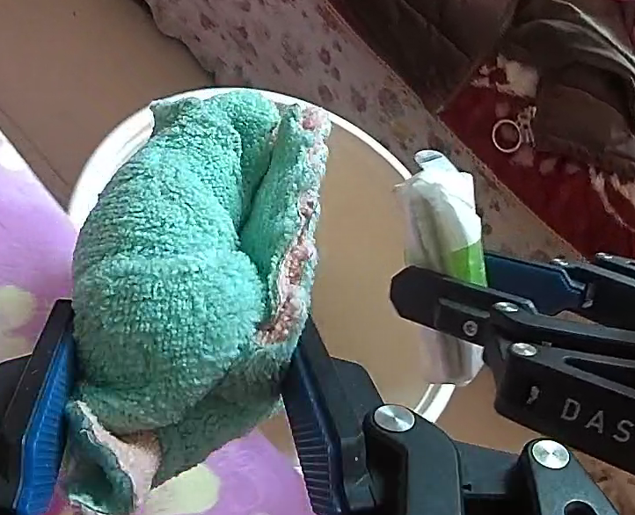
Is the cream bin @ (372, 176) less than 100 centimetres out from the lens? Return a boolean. true
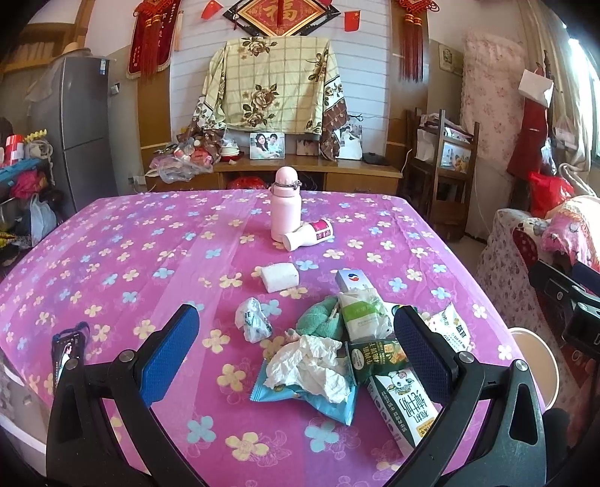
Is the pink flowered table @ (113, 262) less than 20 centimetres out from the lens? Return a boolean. false
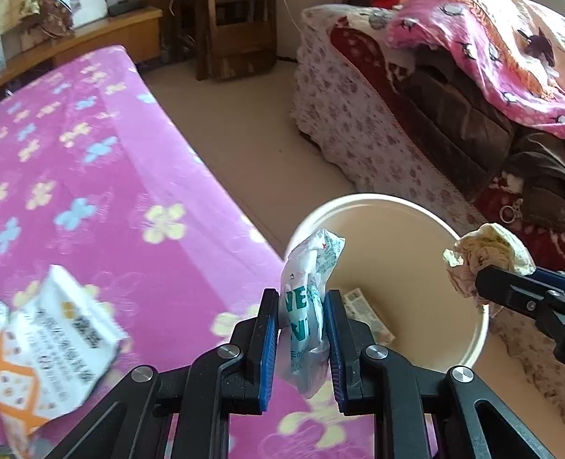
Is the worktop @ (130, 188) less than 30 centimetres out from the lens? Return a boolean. true
